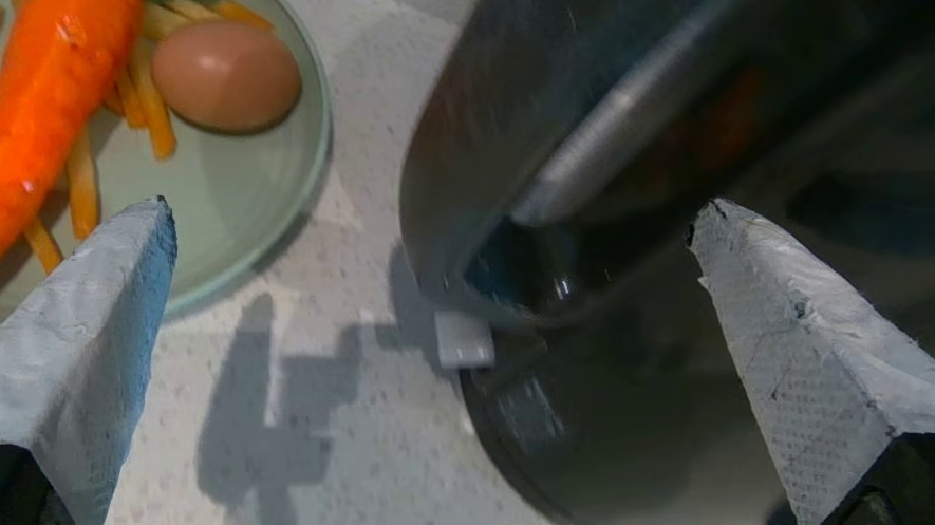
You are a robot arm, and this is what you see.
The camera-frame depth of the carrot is 23.9 centimetres.
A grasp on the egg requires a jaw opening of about 5.9 centimetres.
